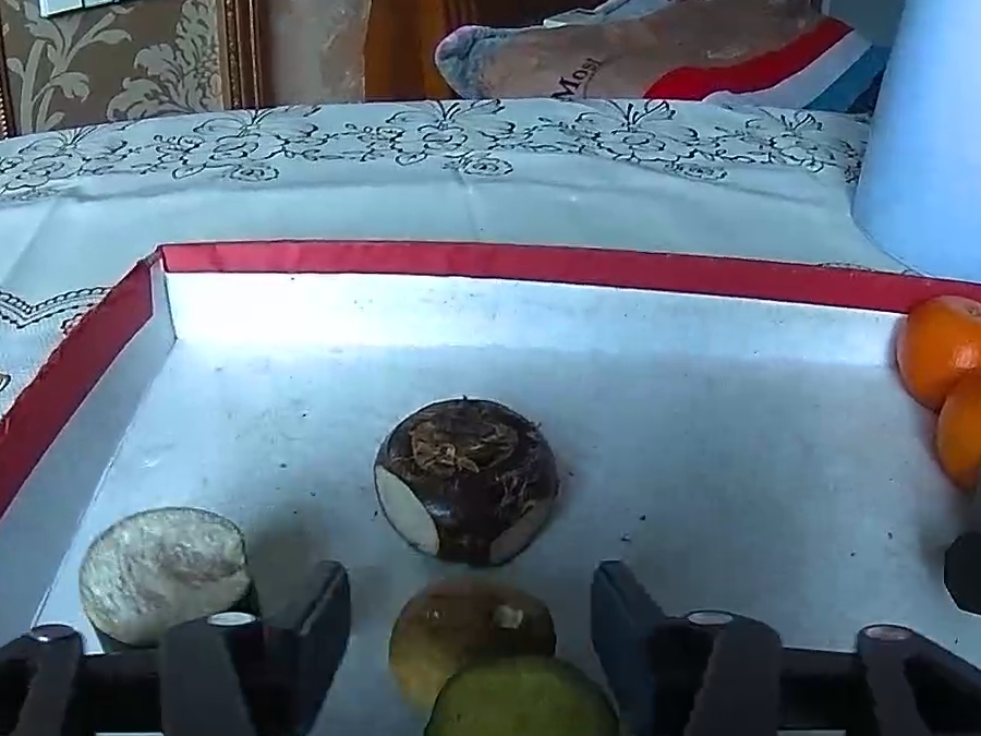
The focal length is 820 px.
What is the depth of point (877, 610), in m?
0.175
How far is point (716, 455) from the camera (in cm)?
22.3
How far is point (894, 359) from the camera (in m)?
0.257
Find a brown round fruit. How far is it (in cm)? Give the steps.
Location: (452, 625)
Endpoints: (389, 664), (537, 599)
Size in pixels = sqrt((537 - 389)^2 + (664 - 599)^2) = 162 px
True size ≈ 3.0 cm
Depth = focal length * true size / size in pixels = 820 * 3.0 / 162 = 15.2 cm
